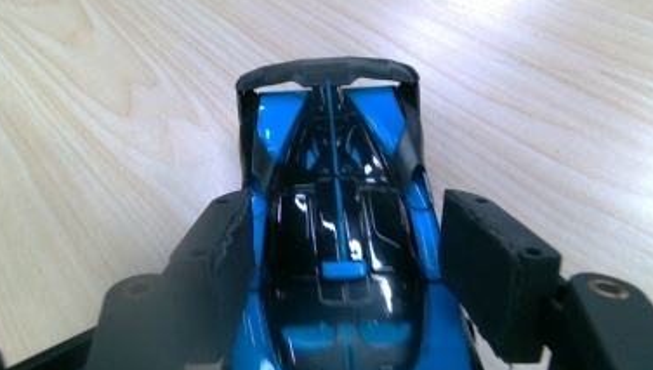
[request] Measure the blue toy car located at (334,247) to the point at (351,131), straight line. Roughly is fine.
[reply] 5 centimetres
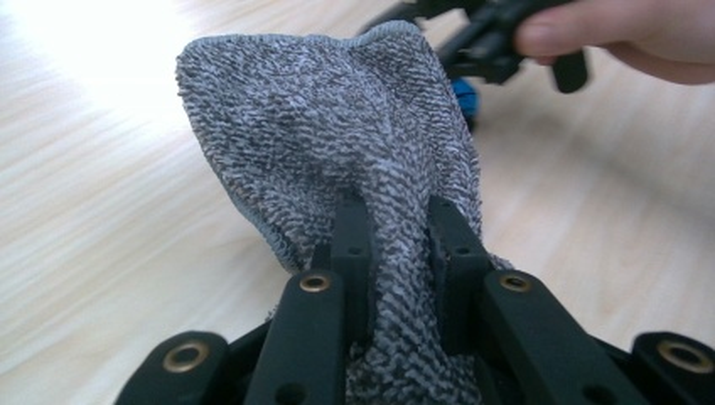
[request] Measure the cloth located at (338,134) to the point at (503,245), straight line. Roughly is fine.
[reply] 15 centimetres
